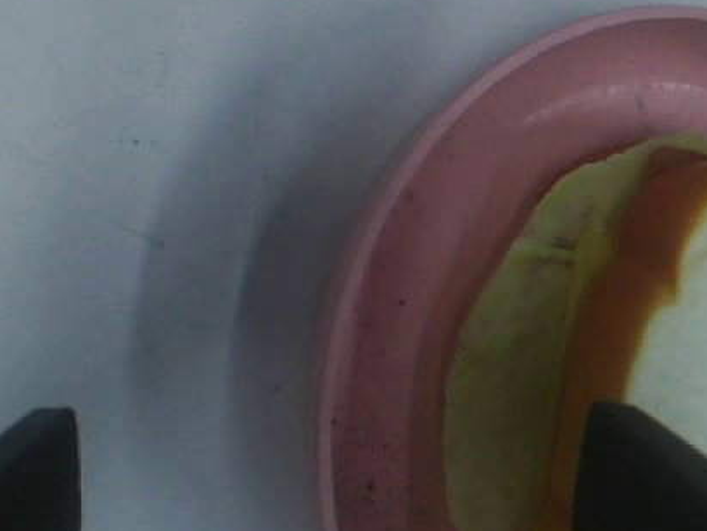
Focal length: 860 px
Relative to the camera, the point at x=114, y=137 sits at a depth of 19.2 centimeters.
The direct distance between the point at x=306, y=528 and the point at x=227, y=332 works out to 5.4 centimeters.
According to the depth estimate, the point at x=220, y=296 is 20.5 centimeters from the camera.
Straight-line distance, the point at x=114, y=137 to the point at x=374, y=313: 7.5 centimeters.
